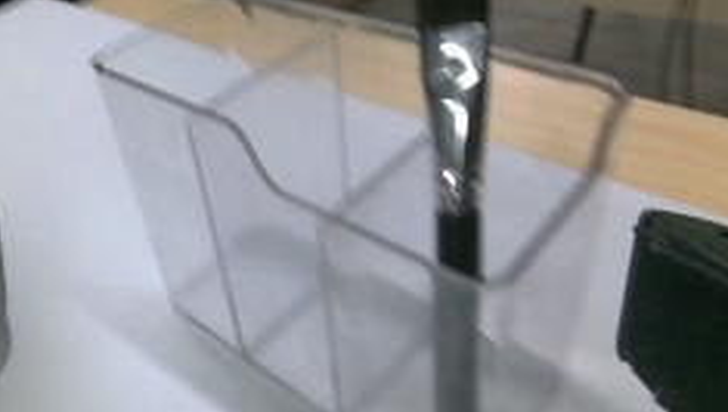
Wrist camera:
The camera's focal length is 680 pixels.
Going by depth from the camera, is pixel (x=193, y=72) the nearer one relative to pixel (x=720, y=336)?
nope
From the camera, how far is pixel (x=280, y=137) in inches? Roughly is fine.
8
The makeup brush seen at (x=453, y=193) is less than 13 inches from camera, true?
yep
Report the depth value at pixel (x=165, y=103). (in inches) Roughly is fine.
6
Tell me the distance from the viewpoint to pixel (x=506, y=221). (in inches) Roughly is fine.
7
The makeup brush seen at (x=453, y=193) from pixel (x=720, y=336), distance in inches? Roughly is fine.
4
Pixel (x=224, y=388) — depth in inches? Roughly is fine.
8
